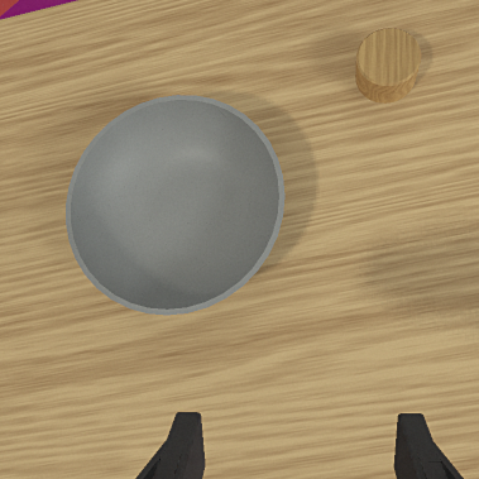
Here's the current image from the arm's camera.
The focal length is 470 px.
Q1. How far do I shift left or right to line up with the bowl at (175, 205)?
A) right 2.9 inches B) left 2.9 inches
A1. B

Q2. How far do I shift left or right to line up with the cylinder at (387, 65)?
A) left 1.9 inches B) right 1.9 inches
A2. B

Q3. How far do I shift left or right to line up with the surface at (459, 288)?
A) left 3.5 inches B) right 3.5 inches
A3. B

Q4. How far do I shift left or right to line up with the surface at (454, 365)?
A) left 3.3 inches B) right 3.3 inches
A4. B

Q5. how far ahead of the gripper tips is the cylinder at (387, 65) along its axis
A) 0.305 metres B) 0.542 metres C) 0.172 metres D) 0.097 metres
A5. C

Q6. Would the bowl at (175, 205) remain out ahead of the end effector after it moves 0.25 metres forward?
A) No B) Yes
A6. A

